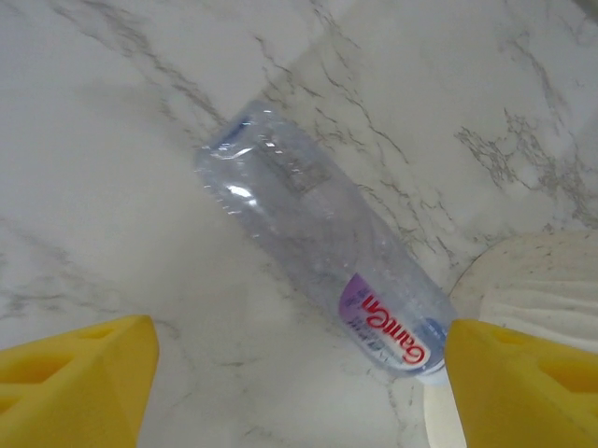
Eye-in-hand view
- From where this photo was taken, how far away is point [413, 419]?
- about 24.3 centimeters
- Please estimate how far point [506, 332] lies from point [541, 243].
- about 19.6 centimeters
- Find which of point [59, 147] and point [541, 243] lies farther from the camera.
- point [541, 243]
